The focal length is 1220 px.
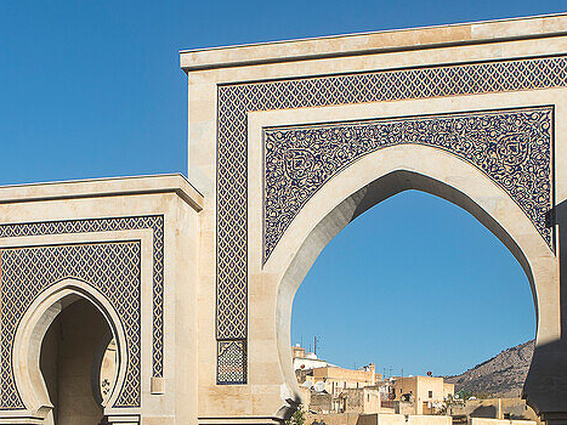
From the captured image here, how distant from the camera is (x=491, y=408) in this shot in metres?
58.6

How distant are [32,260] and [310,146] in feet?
11.1

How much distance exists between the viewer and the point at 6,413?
1335 centimetres

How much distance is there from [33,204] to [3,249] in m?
0.64

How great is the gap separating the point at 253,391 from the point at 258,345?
1.67 ft

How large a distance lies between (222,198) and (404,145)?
7.03ft

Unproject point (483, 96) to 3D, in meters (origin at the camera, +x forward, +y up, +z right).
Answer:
(13.47, 1.25, 2.15)

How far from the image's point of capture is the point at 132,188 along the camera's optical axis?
523 inches

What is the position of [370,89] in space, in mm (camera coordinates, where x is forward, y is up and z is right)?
(13800, 1375, 967)

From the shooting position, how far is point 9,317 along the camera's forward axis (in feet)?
44.5

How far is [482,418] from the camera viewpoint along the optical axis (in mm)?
53201

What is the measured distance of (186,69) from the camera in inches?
563

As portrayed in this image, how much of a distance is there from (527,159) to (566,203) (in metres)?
0.63

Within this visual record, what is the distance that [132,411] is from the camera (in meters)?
13.0

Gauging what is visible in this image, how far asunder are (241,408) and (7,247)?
10.5 ft

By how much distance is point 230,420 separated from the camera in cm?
1347

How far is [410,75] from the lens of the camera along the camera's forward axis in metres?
13.7

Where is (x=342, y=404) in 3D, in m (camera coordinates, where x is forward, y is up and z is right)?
(53.44, -8.35, 2.56)
